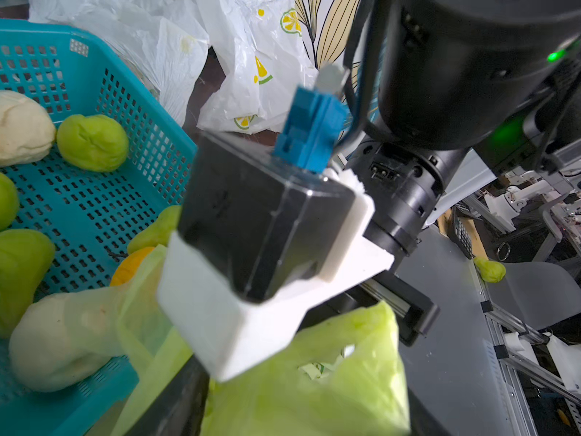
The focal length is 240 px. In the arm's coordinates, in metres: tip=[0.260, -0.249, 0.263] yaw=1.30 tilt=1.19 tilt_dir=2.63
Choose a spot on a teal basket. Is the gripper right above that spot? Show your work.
Teal basket: pixel (56, 64)
Spot straight below the gripper: (169, 394)
Error right in the picture ≈ -0.231 m
Error up in the picture ≈ 0.311 m
Picture right, in the arm's axes = (cos(yaw), sin(yaw)) = (cos(1.30), sin(1.30)) = (0.267, 0.964)
Picture up, in the arm's axes = (-sin(yaw), cos(yaw)) = (-0.964, 0.267)
Move = error right · picture right + error up · picture up = -0.231 · (0.267, 0.964) + 0.311 · (-0.964, 0.267) = (-0.361, -0.140) m
Goal = tip + move = (0.260, -0.249) + (-0.361, -0.140) = (-0.101, -0.389) m
Distance to move = √((-0.361)² + (-0.140)²) = 0.387 m
Lined up (within 0.02 m)? 0.387 ≥ 0.02, so no
